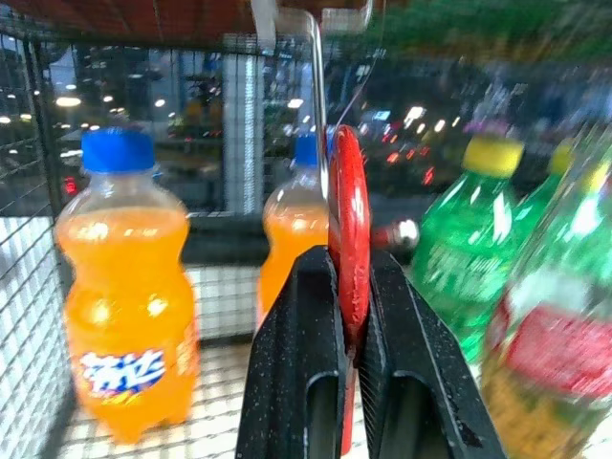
Which lies at a shorter distance from the camera: the red bottle opener at (350, 221) or the surface at (120, 293)?

red bottle opener at (350, 221)

In terms of distance to the camera, which is greater: the surface at (571, 242) or the surface at (76, 352)?

surface at (76, 352)

How far is the surface at (142, 294) from me, looking through this camera in inches?

7.1

What is the distance between the camera and the surface at (260, 366) in inches?

2.5

Could you tell me how far apart the red bottle opener at (350, 221) and the surface at (260, 366) really are in inches?

1.1

how far the surface at (591, 284) from the surface at (571, 242)
Answer in inches.

0.7

